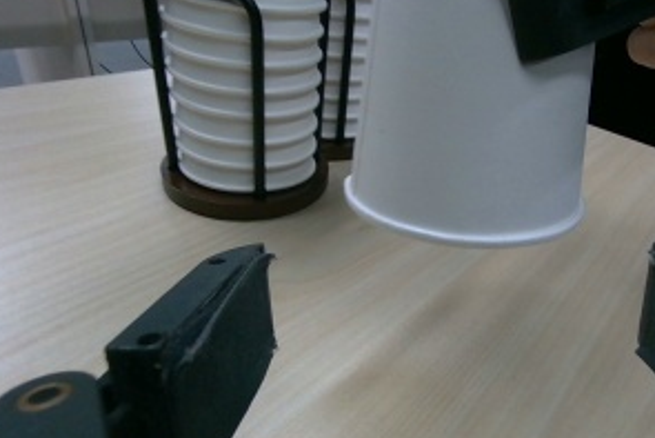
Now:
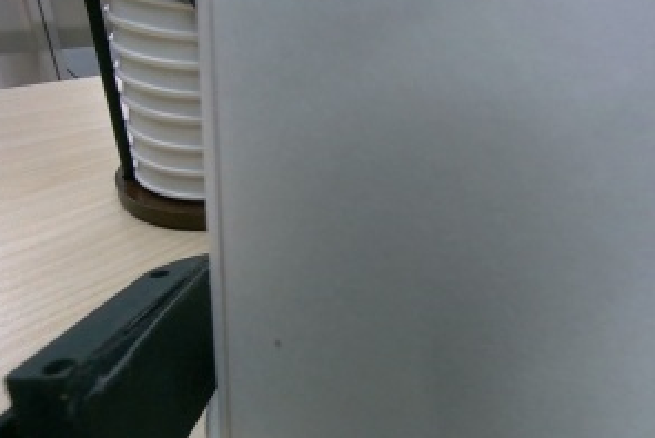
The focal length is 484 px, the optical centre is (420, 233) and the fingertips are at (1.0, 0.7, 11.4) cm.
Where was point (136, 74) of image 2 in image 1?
[186, 70]
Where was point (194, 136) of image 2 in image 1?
[238, 131]
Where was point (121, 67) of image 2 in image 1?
[172, 64]
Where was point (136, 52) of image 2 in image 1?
[187, 50]
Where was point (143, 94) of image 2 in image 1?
[191, 89]
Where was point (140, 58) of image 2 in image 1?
[191, 56]
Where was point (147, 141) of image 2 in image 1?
[193, 134]
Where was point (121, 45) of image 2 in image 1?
[173, 43]
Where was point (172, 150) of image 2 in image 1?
[216, 143]
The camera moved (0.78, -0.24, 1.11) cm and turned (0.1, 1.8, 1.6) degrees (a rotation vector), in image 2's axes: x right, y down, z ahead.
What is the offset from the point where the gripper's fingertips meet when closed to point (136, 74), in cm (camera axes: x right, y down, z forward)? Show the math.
Match in image 1: (186, 70)
Lens distortion: small
Without the rotation = (186, 70) rotated by (-0.1, -1.8, -1.6) degrees = (163, 75)
Disparity in x = 163 − 136 = 27 px
Pixels from centre = 163 − 420 = -257 px
Depth = (focal length × move right − pixels from centre × move ahead) ÷ disparity = (484 × 0.78 − (-257) × 1.11) ÷ 27 = (377.52 − (-285.27)) ÷ 27 = 662.79 ÷ 27 = 24.5 cm
Right of the camera ≈ -14.5 cm
Down from the camera ≈ -8.2 cm
Offset = (right, down, depth) − fingertips = (-14.5, -8.2, 24.5) − (1.0, 0.7, 11.4) = (-15.5, -8.9, 13.1) cm
If I closed now, would that point be between the fingertips? no
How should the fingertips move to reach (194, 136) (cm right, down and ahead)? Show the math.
Match in image 1: (238, 131)
Lens distortion: small
Without the rotation = (238, 131) rotated by (-0.1, -1.8, -1.6) degrees = (218, 136)
Disparity in x = 218 − 194 = 24 px
Pixels from centre = 218 − 420 = -202 px
Depth = (focal length × move right − pixels from centre × move ahead) ÷ disparity = (484 × 0.78 − (-202) × 1.11) ÷ 24 = (377.52 − (-224.22)) ÷ 24 = 601.74 ÷ 24 = 25.1 cm
Right of the camera = (x − centre x) × depth ÷ focal length = (194 − 420) × 25.1 ÷ 484 = -11.7 cm
Down from the camera = (y − centre y) × depth ÷ focal length = (136 − 233) × 25.1 ÷ 484 = -5.0 cm
Offset = (right, down, depth) − fingertips = (-11.7, -5.0, 25.1) − (1.0, 0.7, 11.4) = (-12.7, -5.7, 13.7) cm
If I closed now, would that point be between the fingertips? no
